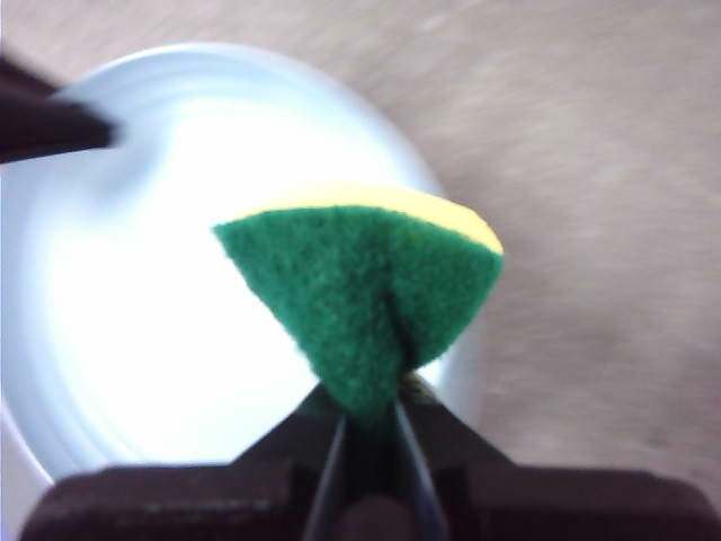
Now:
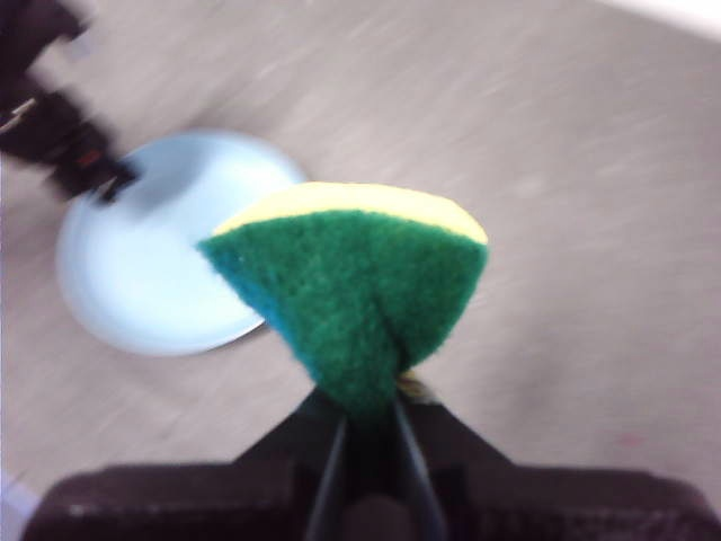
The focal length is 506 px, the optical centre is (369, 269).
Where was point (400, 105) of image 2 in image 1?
[626, 76]
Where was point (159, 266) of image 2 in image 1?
hidden
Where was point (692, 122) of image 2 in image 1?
out of view
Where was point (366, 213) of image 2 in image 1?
moved
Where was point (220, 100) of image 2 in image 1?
[367, 68]
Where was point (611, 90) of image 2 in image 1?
out of view
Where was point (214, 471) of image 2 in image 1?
on the gripper
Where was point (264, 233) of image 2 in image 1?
moved
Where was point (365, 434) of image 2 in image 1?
on the gripper
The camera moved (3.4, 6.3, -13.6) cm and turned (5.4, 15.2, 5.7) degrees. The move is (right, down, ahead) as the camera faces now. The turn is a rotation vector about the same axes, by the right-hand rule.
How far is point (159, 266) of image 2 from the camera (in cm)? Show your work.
Match in image 1: hidden, so can't triangulate
Depth by eye ≈ 43.9 cm
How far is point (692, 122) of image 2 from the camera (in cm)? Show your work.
Match in image 1: out of view, so can't triangulate
Depth by eye ≈ 54.7 cm
